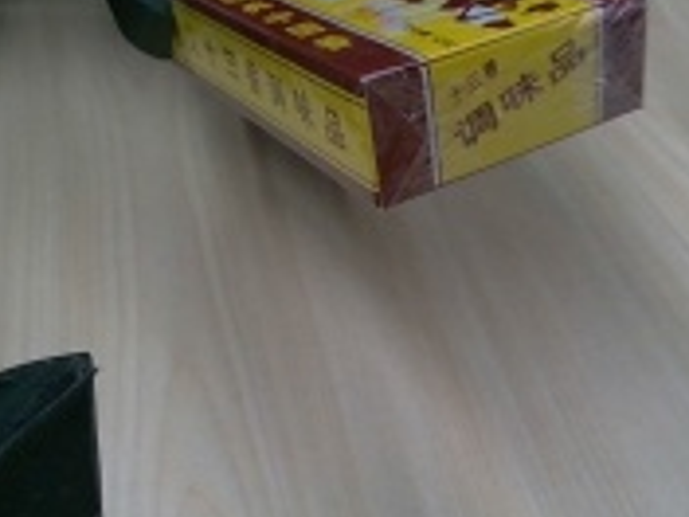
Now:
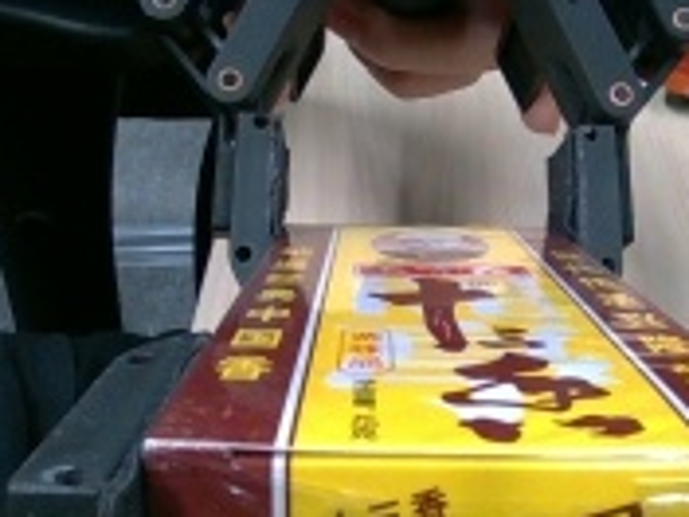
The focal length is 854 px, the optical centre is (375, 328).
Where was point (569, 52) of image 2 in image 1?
out of view
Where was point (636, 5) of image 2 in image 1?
out of view
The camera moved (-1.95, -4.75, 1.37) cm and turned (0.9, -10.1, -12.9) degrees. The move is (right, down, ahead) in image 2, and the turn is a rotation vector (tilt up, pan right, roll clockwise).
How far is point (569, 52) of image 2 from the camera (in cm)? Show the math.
In image 1: out of view, so can't triangulate
Depth by eye ≈ 17.6 cm
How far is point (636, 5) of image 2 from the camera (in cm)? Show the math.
In image 1: out of view, so can't triangulate
Depth by eye ≈ 18.3 cm
